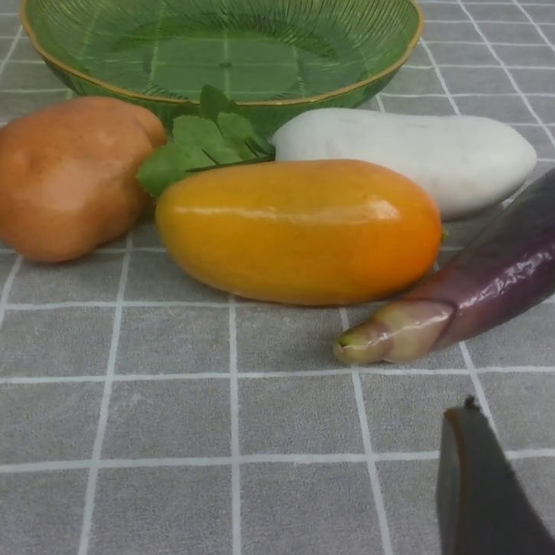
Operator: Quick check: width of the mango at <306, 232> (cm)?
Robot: I'd estimate 6 cm.
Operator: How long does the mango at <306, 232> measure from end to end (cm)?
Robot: Maybe 11 cm.
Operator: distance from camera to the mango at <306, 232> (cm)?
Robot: 27 cm, roughly.
